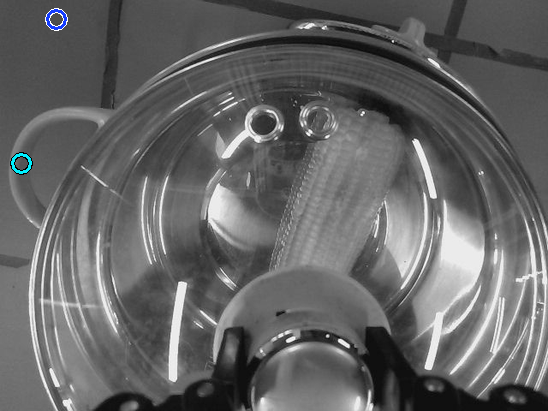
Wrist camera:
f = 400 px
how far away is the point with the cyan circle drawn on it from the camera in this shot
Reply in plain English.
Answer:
The estimated depth of the point with the cyan circle drawn on it from the camera is 19.6 centimetres.
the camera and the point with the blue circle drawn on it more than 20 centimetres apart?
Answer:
yes
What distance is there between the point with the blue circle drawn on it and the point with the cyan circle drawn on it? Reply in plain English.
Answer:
The point with the blue circle drawn on it and the point with the cyan circle drawn on it sit about 15.2 centimetres from each other.
